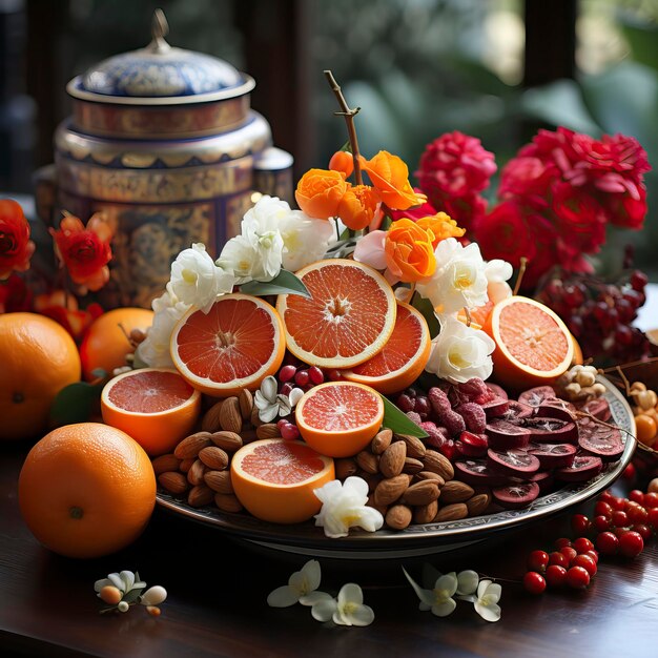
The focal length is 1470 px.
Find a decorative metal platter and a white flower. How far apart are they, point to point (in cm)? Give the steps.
Decorative metal platter: pixel (414, 534), depth ~ 88.0 cm
White flower: pixel (455, 278), depth ~ 96.8 cm
Offset in the image plane ~ 16.0 cm
Depth offset = 96.8 - 88.0 = 8.8 cm
Straight-line distance = sqrt(offset in the image plane**2 + depth offset**2) = sqrt(16.0**2 + 8.8**2) = 18.3 cm
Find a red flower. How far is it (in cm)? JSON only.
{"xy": [84, 249], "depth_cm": 110.5}
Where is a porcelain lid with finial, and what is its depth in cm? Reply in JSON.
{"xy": [159, 75], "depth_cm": 117.9}
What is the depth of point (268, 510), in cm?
89.3
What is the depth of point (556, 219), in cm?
119.3
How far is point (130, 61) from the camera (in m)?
1.192
